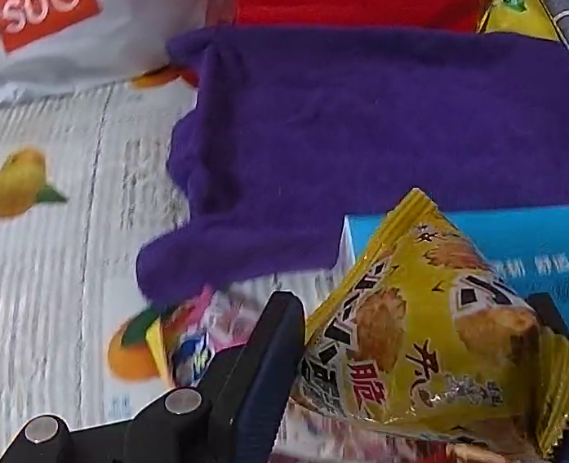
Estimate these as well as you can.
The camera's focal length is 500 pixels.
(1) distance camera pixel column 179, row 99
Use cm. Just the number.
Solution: 39.0
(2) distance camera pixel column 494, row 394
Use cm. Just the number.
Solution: 8.6
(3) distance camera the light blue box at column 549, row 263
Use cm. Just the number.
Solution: 23.9
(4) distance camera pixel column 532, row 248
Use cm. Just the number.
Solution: 24.5
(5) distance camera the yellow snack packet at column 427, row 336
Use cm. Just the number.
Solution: 9.5
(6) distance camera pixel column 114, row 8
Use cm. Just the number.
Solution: 33.0
